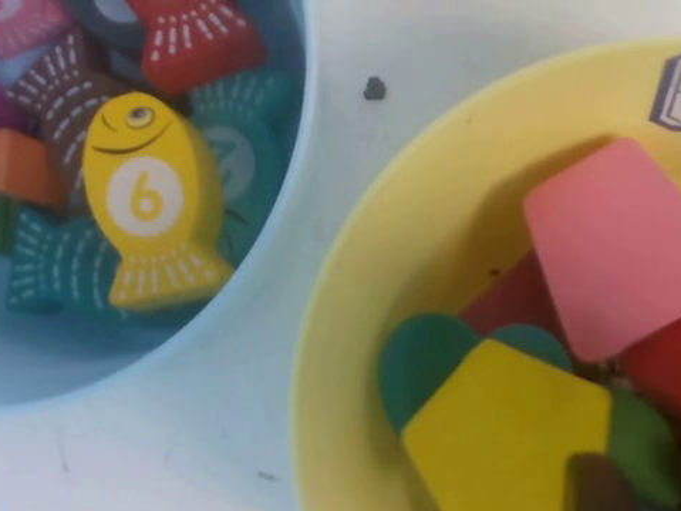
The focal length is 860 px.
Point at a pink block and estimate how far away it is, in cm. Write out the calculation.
Location: (631, 259)
Edge pixels: (576, 165), (667, 324)
Size in the image = √((667 - 576)² + (324 - 165)²) = 183 px
Real size ≈ 3.3 cm
Distance = focal length · real size / size in the image = 860 · 3.3 / 183 = 15.5 cm
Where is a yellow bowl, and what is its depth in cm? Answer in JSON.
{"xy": [432, 228], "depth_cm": 16.0}
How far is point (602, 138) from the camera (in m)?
0.16
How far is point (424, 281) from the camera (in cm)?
16.8
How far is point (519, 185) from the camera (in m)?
0.16
